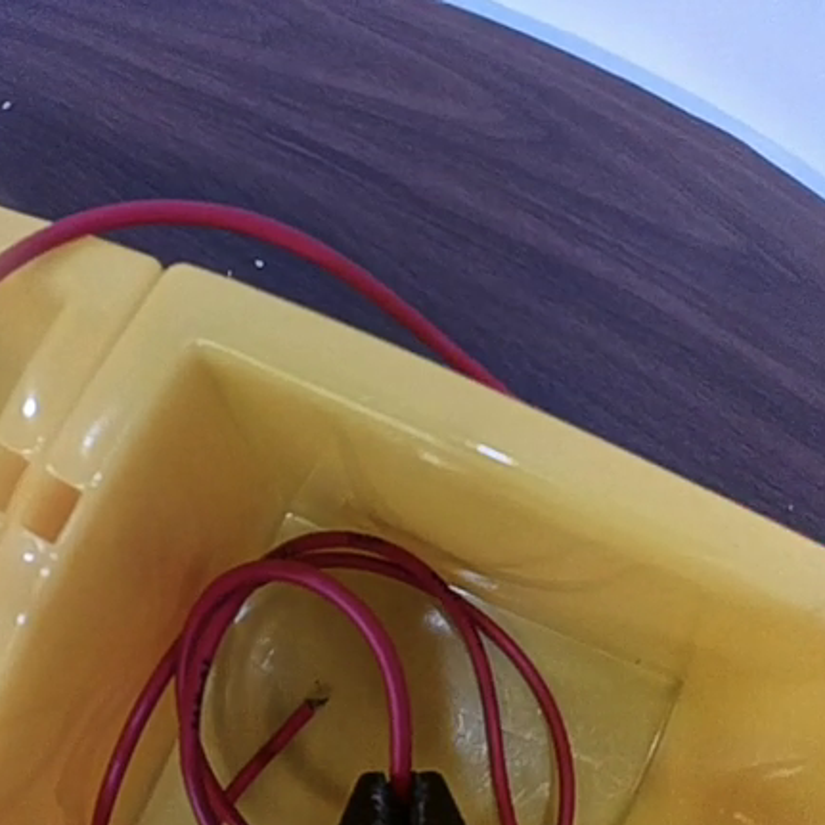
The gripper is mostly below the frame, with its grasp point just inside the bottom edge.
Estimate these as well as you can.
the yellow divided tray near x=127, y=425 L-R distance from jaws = left: 3.2 cm
